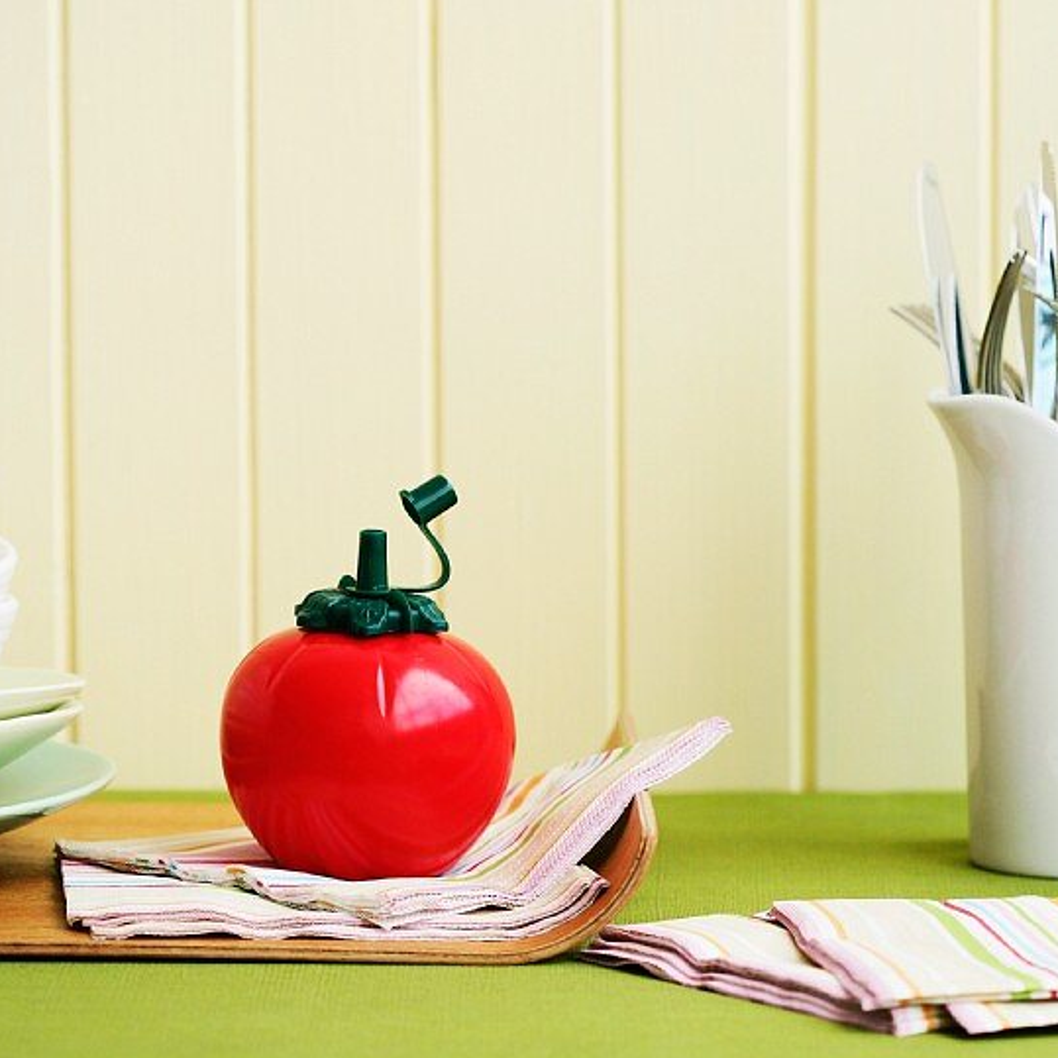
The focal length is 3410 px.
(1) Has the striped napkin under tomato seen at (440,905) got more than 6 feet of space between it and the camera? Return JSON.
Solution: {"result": false}
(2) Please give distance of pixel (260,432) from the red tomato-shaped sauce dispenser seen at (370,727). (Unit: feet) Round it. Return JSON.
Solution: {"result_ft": 1}
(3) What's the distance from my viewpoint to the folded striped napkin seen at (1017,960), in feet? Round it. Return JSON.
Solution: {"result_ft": 3}
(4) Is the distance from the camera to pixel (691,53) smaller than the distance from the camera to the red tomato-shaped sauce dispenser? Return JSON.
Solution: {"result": false}
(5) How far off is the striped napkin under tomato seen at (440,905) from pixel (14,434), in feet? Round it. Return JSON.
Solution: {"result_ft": 1}
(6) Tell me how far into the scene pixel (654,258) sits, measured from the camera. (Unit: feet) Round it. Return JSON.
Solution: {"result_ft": 4}
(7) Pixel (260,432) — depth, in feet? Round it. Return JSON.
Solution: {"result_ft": 4}
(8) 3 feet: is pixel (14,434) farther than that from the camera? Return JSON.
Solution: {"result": true}
